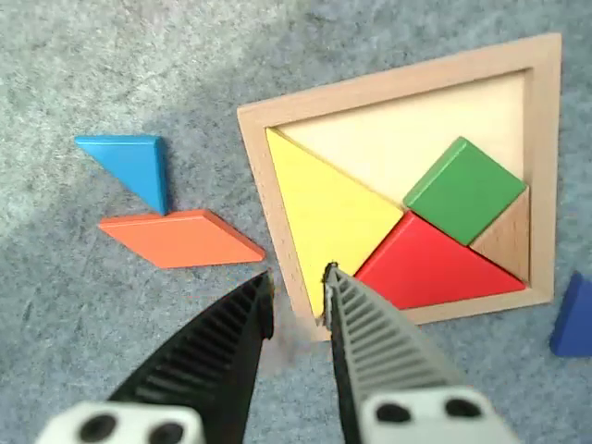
Tell me the distance from the viewpoint to the point at (570,227).
Roughly 18.7 cm from the viewpoint.
Where along the depth axis is the point at (552,216), counting from the camera?
Approximately 17.7 cm.
For the log: distance between the point at (424,365) and the point at (570,227)?
14.2 cm
